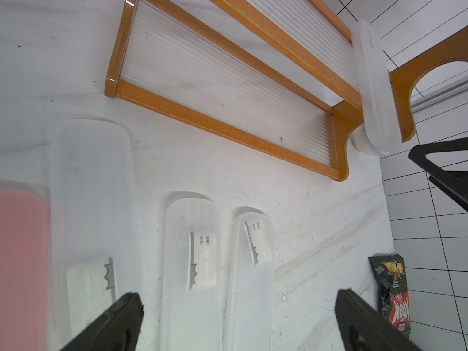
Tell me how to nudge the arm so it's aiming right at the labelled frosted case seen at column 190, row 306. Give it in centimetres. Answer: left: 5.1, down: 16.3
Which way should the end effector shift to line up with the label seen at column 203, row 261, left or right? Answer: left
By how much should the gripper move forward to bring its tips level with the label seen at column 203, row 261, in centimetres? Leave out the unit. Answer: 14.4
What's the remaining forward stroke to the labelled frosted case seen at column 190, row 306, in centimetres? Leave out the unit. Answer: 10.6
